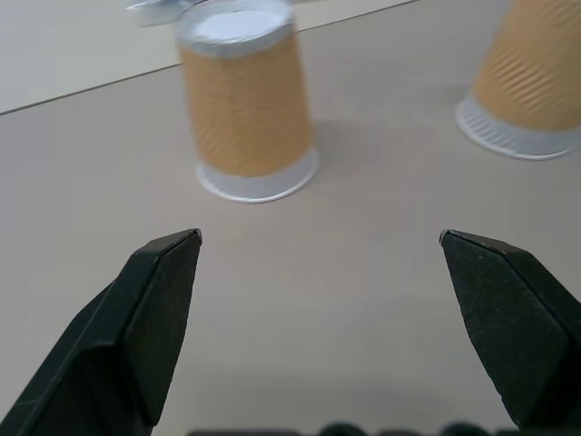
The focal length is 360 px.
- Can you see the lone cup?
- yes
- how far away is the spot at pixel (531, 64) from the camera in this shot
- ~19.6 cm
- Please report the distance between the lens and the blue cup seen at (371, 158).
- not in view
